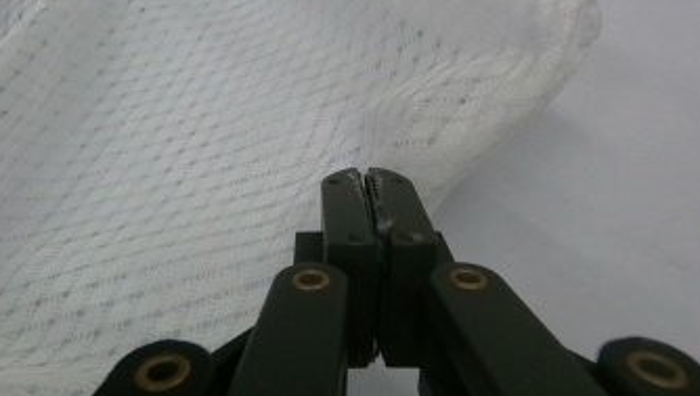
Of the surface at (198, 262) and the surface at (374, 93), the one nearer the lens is the surface at (198, 262).
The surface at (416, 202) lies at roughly 0.09 meters from the camera.
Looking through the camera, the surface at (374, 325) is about 0.08 meters away.
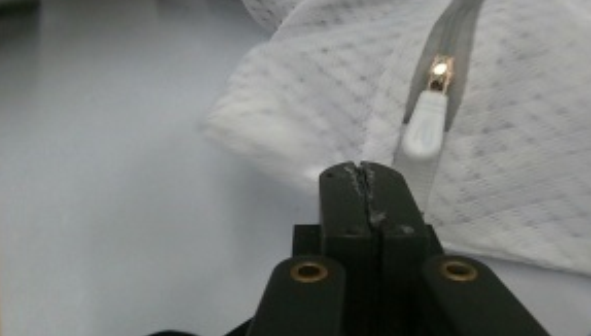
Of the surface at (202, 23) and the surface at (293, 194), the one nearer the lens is the surface at (293, 194).
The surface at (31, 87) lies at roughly 0.25 meters from the camera.
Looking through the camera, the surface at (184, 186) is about 0.19 meters away.
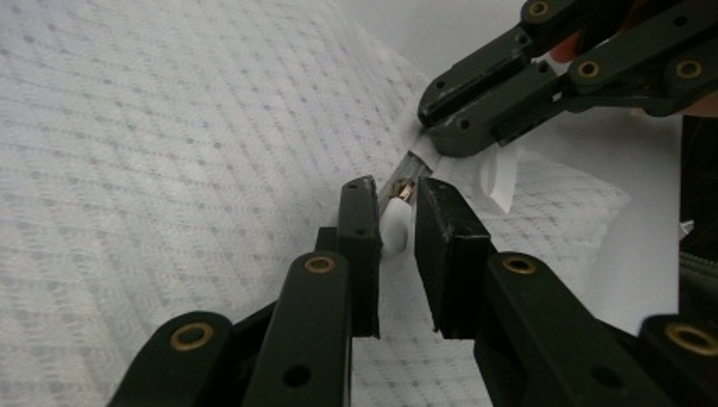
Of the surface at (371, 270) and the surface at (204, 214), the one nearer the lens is the surface at (371, 270).
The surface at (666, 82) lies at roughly 0.10 meters from the camera.
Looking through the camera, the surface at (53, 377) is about 0.08 meters away.
